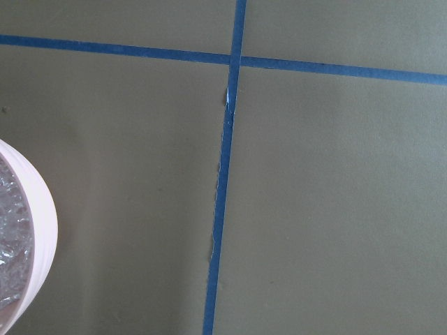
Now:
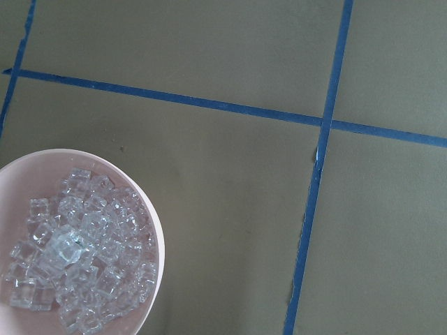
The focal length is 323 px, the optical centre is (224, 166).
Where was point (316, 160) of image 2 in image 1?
[227, 103]
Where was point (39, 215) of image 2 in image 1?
out of view
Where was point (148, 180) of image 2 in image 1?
[39, 143]
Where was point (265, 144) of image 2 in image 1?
[170, 89]
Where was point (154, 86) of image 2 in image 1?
[33, 32]
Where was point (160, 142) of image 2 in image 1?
[49, 98]
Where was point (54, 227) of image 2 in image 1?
out of view
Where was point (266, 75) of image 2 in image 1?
[164, 10]
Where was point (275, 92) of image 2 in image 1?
[176, 29]
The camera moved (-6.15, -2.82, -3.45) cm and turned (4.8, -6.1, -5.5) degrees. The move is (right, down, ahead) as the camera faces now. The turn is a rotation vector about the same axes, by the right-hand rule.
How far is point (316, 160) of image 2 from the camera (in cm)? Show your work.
Match in image 1: (227, 103)
Lens distortion: small
With the camera's turn undone = (227, 103) rotated by (-4.8, 6.1, 5.5) degrees = (266, 133)
Parallax in x = 266 - 316 = -50 px
Pixels from centre = 266 - 224 = 42 px
Depth = (focal length * move right - pixels from centre * move ahead) / parallax = (323 * (-6.15) - 42 * (-3.45)) / (-50) = (-1986.45 - (-144.9)) / (-50) = -1841.55 / (-50) = 36.8 cm
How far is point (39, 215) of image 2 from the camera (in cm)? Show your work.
Match in image 1: out of view, so can't triangulate
Depth by eye ≈ 35.7 cm
